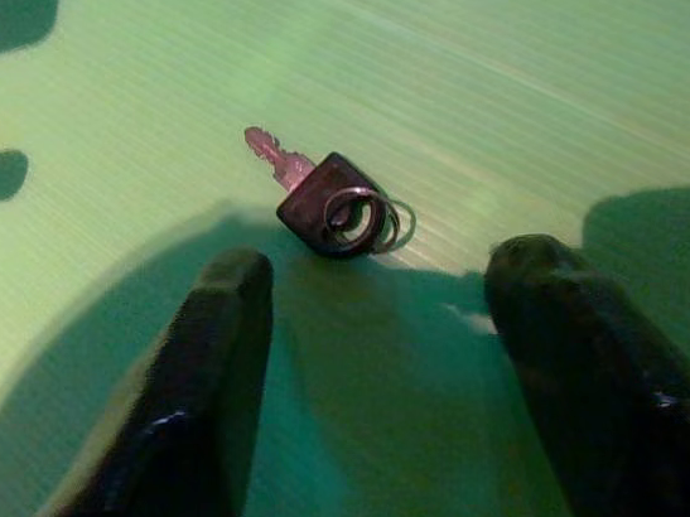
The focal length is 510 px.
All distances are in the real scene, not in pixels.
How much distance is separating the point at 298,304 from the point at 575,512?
6.6cm

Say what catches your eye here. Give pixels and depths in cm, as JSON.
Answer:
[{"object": "black-headed key", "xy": [323, 198], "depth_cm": 11.1}]

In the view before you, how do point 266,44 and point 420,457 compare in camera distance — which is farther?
point 266,44

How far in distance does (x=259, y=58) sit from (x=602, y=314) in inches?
4.15

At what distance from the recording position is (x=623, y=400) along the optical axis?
0.208 ft

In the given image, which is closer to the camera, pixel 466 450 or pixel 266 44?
pixel 466 450

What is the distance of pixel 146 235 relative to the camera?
0.14 metres

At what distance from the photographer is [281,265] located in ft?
0.39

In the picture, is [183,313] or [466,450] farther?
[466,450]

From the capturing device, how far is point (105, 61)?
15.0 cm

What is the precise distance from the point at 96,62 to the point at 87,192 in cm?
4.2

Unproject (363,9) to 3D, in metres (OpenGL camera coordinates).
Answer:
(0.005, 0.063, -0.124)

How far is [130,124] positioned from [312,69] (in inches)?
2.23

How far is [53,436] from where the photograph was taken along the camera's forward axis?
5.18 inches

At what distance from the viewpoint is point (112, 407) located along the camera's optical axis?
0.06 meters

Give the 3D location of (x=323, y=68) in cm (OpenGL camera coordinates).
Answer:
(-0.6, 4.8, -12.6)

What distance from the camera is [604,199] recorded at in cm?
10.2

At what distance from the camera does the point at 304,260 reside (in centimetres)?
11.8
